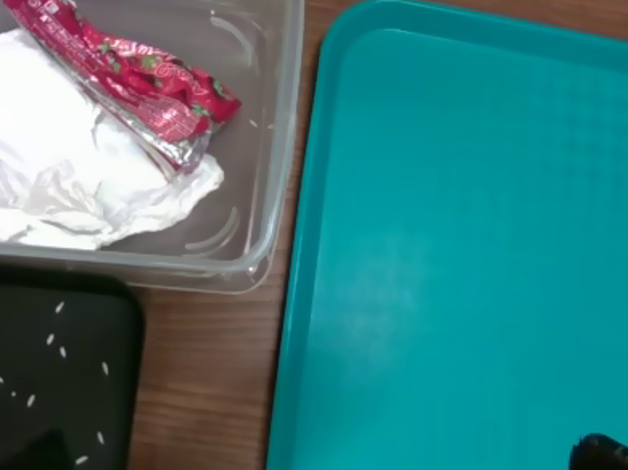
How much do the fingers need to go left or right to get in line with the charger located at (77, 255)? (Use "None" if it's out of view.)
None
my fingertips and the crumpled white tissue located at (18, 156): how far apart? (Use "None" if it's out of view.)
My estimate: 10.5 in.
